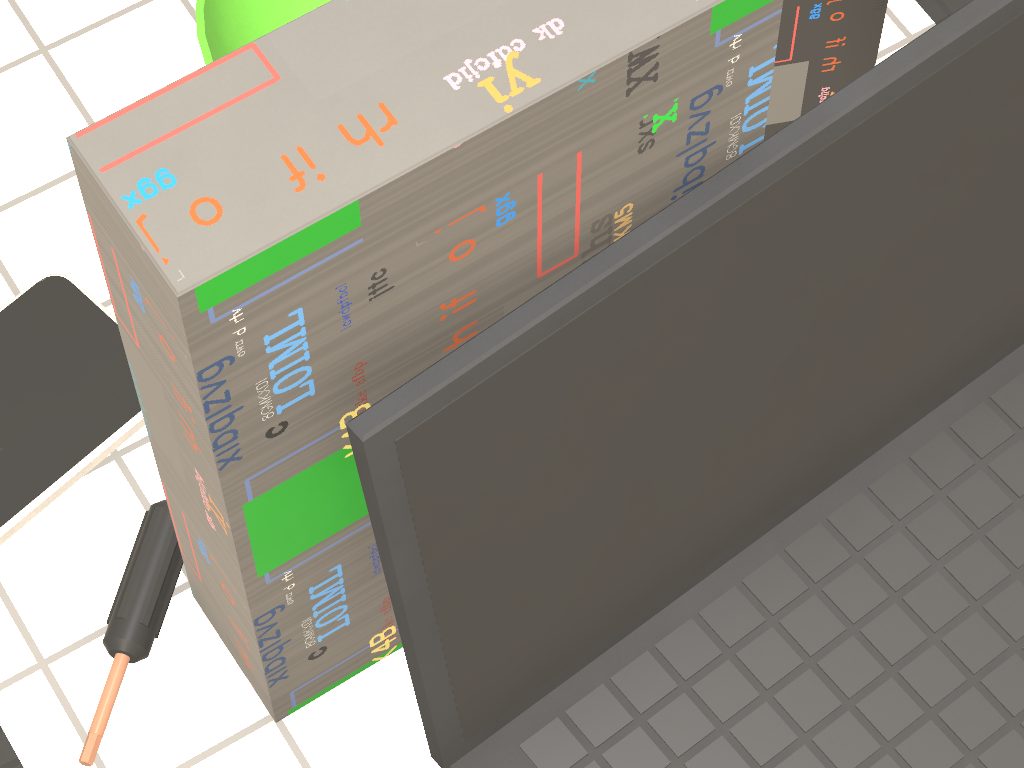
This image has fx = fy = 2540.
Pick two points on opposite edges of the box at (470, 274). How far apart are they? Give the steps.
True size ≈ 20.4 cm
Edge pixels: (150, 440), (765, 122)
Size in the image = √((765 − 150)² + (440 − 122)²) = 692 px
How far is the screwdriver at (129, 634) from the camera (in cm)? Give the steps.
True size ≈ 1.6 cm
Edge pixels: (107, 627), (152, 642)
Size in the image = √((152 − 107)² + (642 − 627)²) = 47 px
Depth = focal length × true size / size in the image = 2540 × 1.6 / 47 = 86.5 cm
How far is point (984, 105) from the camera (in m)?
0.767
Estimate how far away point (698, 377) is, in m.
0.761
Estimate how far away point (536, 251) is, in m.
0.692
